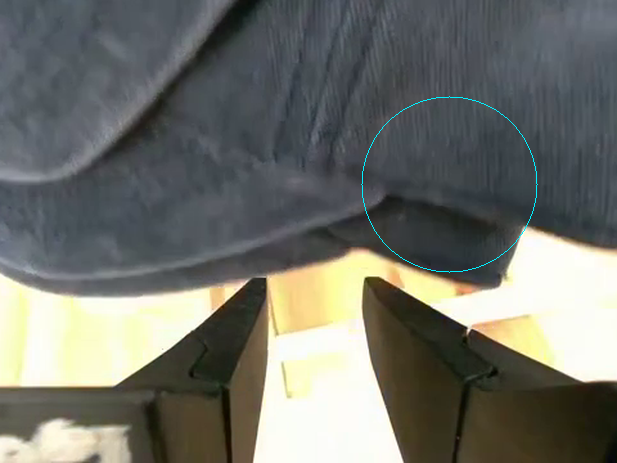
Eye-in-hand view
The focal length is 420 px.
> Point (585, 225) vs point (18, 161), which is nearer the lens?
Point (585, 225).
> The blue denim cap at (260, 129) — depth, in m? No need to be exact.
0.08m.
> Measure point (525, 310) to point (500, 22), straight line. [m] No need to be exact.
0.20m.
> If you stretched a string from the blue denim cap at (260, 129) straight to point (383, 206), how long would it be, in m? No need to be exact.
0.03m.
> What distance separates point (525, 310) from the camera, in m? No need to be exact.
0.23m.
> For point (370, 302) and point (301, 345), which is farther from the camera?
Point (301, 345).
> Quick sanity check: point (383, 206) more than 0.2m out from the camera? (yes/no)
No.
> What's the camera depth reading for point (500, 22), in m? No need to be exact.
0.07m.
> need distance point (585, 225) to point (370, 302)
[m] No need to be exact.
0.05m.
